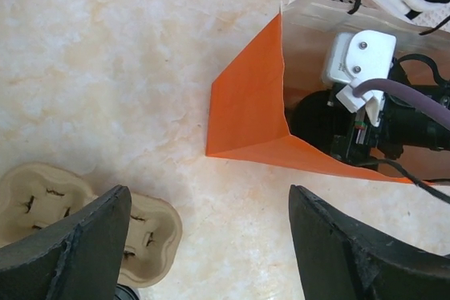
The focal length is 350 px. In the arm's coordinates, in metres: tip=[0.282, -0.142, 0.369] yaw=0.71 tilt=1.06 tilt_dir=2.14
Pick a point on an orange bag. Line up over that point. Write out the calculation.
Orange bag: pixel (269, 77)
Where the gripper would land: (151, 202)
Gap right in the picture: about 0.082 m
Gap up in the picture: about 0.105 m
Picture right, in the arm's axes = (cos(yaw), sin(yaw)) = (cos(0.71), sin(0.71)) = (0.758, 0.652)
Picture up, in the arm's axes = (-sin(yaw), cos(yaw)) = (-0.652, 0.758)
Move = gap right * picture right + gap up * picture up = 0.082 * (0.758, 0.652) + 0.105 * (-0.652, 0.758) = (-0.006, 0.133) m
Goal = tip + move = (0.282, -0.142) + (-0.006, 0.133) = (0.276, -0.009) m
Length of the move = sqrt((-0.006)^2 + 0.133^2) = 0.133 m
Lined up already (within 0.02 m)? 0.133 >= 0.02, so no
